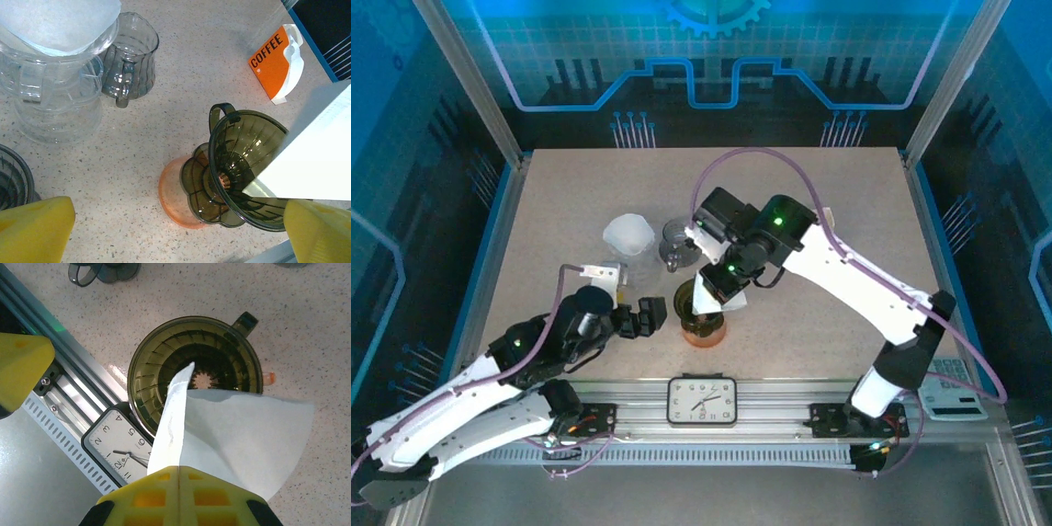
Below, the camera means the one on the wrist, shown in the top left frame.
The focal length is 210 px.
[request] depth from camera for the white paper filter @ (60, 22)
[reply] approximately 14.3 centimeters
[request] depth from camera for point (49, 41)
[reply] approximately 13.6 centimeters
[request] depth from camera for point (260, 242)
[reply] approximately 33.1 centimeters
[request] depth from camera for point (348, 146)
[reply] approximately 13.8 centimeters
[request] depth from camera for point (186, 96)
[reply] approximately 40.1 centimeters
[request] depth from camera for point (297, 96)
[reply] approximately 54.3 centimeters
